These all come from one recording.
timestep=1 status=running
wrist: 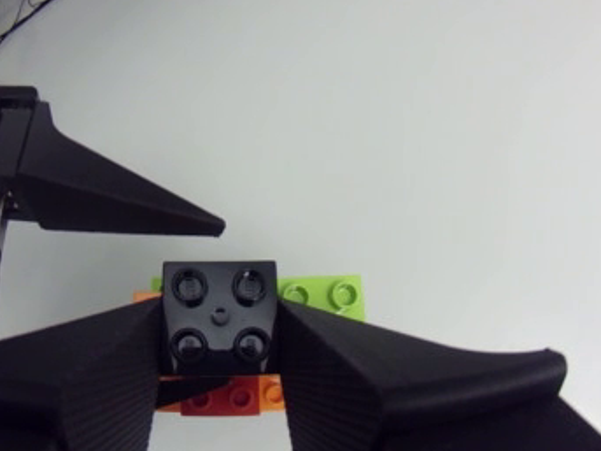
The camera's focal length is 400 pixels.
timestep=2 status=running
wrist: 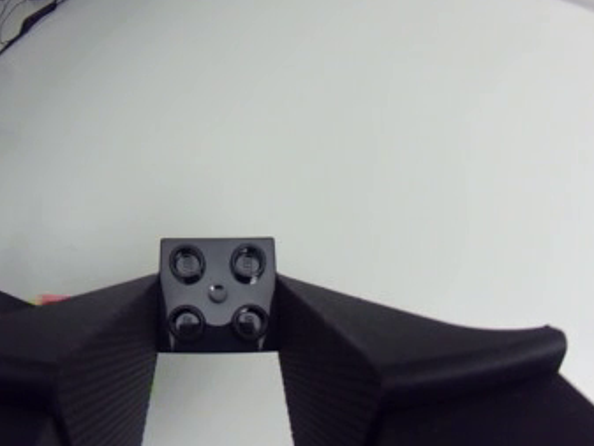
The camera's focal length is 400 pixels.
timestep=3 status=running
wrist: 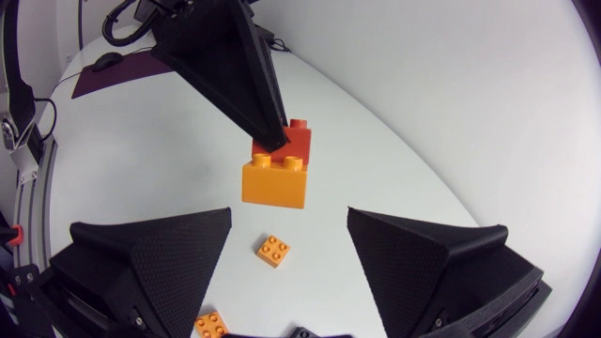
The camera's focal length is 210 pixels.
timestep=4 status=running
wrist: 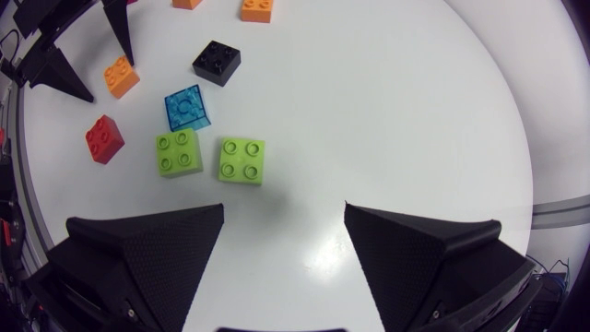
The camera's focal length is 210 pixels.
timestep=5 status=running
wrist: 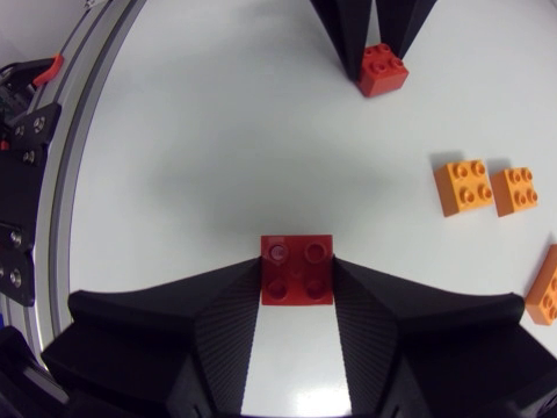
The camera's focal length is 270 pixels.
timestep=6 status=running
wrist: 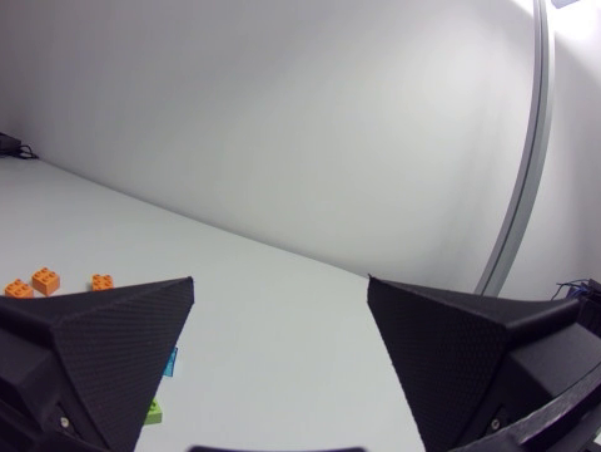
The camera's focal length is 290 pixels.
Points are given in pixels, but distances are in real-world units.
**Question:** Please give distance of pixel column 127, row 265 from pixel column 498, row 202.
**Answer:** about 103.9 cm

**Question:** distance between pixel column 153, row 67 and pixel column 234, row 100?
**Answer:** about 29.3 cm

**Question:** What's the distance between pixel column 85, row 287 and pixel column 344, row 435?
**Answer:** about 38.0 cm

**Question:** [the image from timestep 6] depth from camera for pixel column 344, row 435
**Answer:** about 24.7 cm

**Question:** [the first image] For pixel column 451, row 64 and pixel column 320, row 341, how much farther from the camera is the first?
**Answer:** about 26.7 cm

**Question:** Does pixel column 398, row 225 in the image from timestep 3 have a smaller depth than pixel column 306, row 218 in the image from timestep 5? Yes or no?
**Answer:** yes

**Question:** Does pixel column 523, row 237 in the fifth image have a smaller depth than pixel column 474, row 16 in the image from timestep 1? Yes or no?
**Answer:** yes

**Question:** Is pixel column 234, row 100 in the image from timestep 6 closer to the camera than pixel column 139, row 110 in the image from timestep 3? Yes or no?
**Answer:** no

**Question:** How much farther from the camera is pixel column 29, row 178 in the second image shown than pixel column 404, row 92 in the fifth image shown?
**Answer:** 27.7 cm

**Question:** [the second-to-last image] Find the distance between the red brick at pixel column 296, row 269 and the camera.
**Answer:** about 11.3 cm

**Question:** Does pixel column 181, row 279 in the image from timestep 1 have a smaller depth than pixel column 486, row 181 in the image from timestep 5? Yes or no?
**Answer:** yes

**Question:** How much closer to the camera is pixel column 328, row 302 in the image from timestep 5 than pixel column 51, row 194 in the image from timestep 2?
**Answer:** 30.9 cm

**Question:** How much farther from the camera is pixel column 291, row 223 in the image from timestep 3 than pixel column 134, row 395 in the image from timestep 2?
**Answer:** 23.2 cm

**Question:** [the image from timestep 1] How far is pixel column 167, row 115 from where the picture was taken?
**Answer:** about 39.0 cm

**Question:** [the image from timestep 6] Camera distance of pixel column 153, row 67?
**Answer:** about 67.7 cm

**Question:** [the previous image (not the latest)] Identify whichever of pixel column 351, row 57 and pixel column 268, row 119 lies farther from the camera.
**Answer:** pixel column 268, row 119

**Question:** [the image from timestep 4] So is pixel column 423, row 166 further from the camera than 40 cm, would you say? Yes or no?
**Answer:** no

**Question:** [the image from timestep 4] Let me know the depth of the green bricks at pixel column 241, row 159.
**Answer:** about 14.4 cm

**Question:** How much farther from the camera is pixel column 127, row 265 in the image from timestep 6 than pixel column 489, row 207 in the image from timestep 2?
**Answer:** 11.8 cm

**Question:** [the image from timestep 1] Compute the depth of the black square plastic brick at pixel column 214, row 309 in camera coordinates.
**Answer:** about 10.2 cm

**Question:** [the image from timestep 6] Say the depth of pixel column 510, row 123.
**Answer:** about 72.1 cm

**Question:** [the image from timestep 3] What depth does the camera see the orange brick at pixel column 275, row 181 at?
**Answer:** about 10.2 cm

